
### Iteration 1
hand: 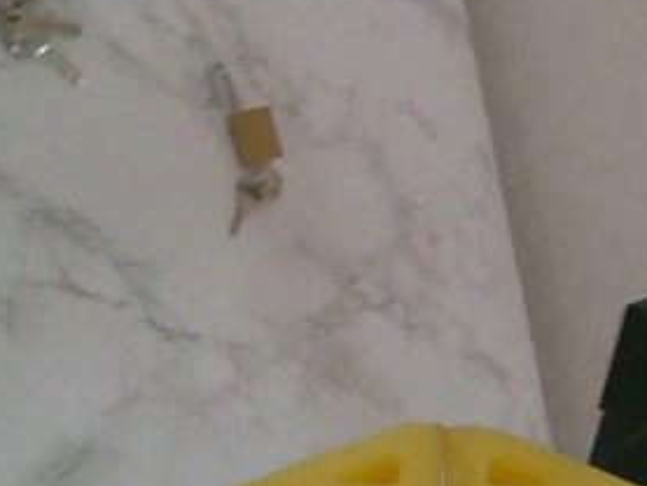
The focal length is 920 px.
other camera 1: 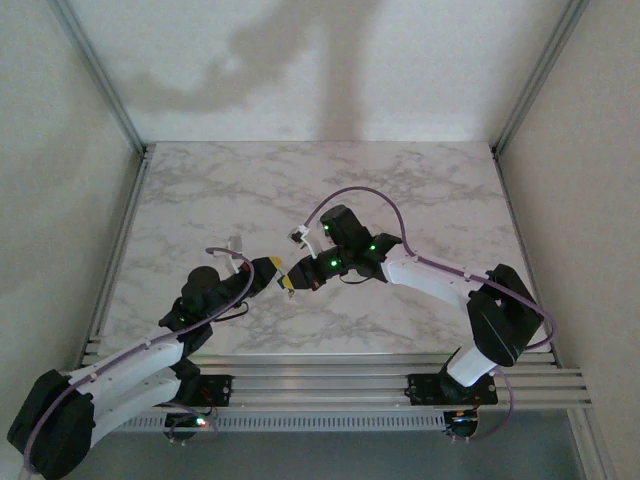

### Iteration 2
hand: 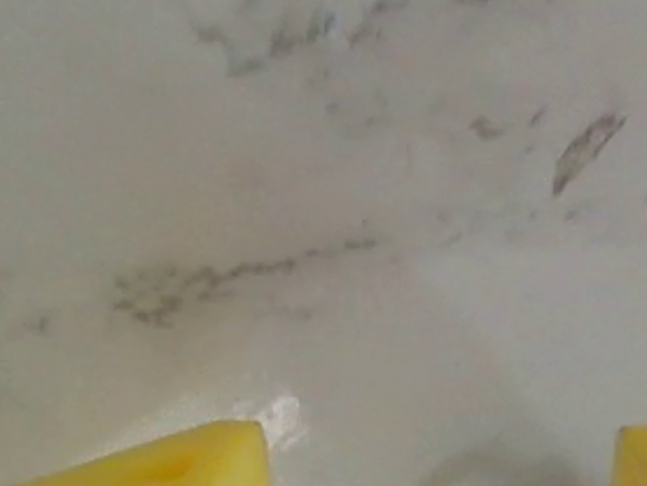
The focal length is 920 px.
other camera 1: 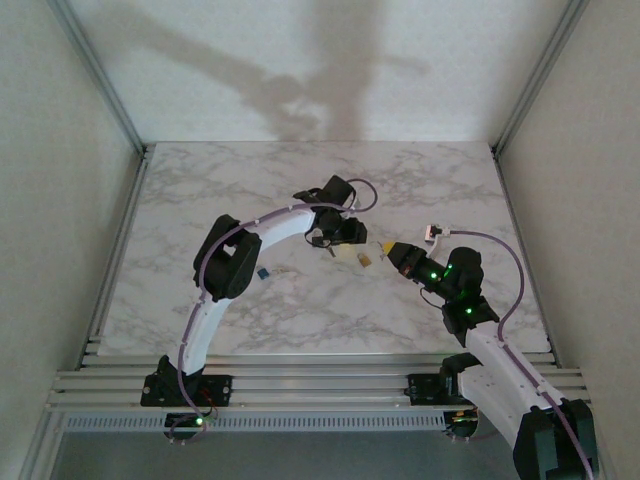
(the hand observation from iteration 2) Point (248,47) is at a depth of 9.8 cm.
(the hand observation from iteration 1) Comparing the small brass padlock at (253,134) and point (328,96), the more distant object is point (328,96).
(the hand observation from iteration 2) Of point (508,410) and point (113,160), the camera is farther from point (508,410).
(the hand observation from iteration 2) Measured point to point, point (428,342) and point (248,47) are 4.5 cm apart.
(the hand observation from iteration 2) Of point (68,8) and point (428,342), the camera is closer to point (68,8).
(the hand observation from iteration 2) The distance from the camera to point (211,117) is 9.8 cm.
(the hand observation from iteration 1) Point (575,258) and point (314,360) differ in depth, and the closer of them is point (314,360).
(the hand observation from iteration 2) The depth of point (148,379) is 10.4 cm.
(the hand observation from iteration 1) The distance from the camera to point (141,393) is 32.4 cm.
